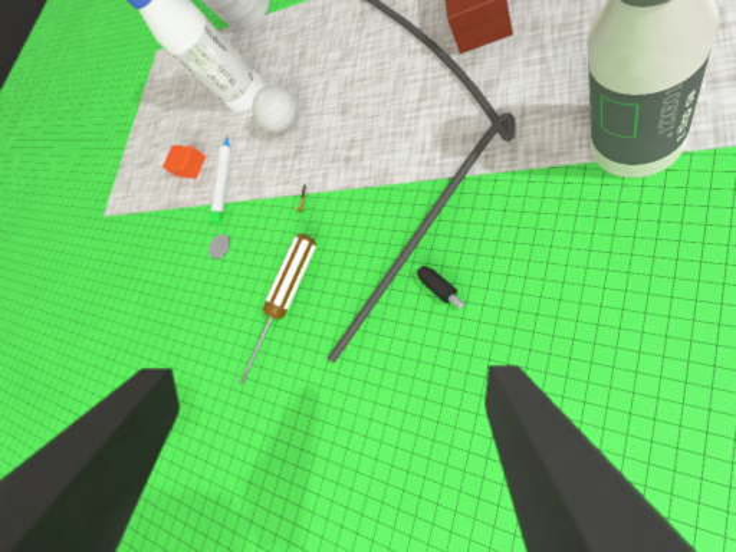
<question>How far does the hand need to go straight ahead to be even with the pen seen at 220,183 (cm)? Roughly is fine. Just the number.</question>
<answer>33</answer>
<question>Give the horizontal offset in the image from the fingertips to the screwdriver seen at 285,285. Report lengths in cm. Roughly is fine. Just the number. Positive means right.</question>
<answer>-5</answer>
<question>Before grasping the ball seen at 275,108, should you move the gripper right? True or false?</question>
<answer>False</answer>
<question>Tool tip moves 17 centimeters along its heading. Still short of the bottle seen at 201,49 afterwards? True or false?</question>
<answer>True</answer>
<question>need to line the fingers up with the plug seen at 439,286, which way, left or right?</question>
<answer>right</answer>
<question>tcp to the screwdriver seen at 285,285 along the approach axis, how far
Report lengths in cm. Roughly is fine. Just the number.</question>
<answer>22</answer>
